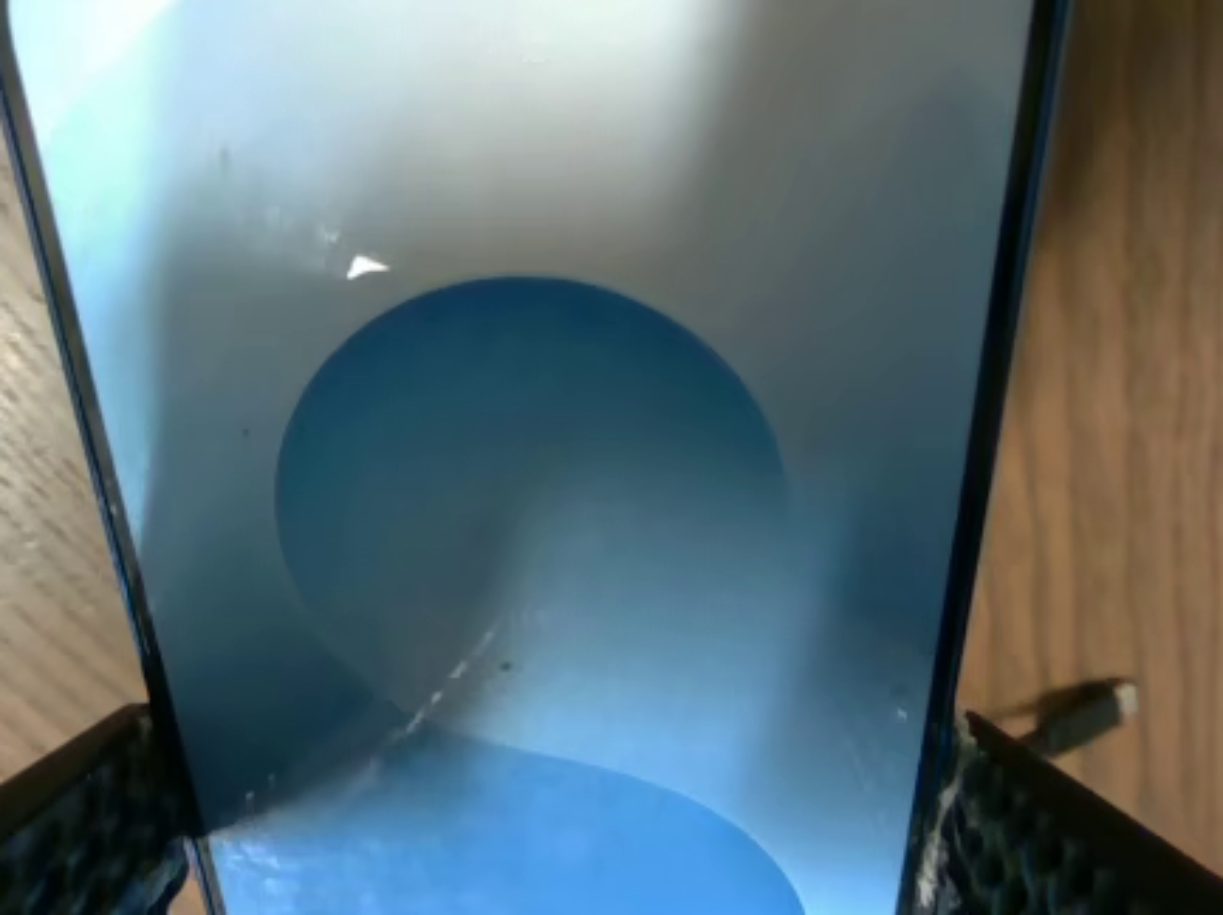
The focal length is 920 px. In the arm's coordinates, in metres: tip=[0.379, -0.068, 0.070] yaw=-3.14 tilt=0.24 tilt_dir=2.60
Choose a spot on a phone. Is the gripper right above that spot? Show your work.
Phone: at (552, 441)
Going straight down, the gripper lands at: (549, 766)
Gap right in the image ≈ 0.000 m
Gap up in the image ≈ 0.041 m
Image right, in the arm's axes = (cos(yaw), sin(yaw)) = (cos(-3.14), sin(-3.14)) = (-1.000, -0.002)
Image up, in the arm's axes = (-sin(yaw), cos(yaw)) = (0.002, -1.000)
Move = gap right · image right + gap up · image up = 0.000 · (-1.000, -0.002) + 0.041 · (0.002, -1.000) = (0.000, -0.041) m
Target = tip + move = (0.379, -0.068) + (0.000, -0.041) = (0.379, -0.109) m
Length of the move = √(0.000² + (-0.041)²) = 0.041 m
Lined up (within 0.02 m)? 0.041 ≥ 0.02, so no
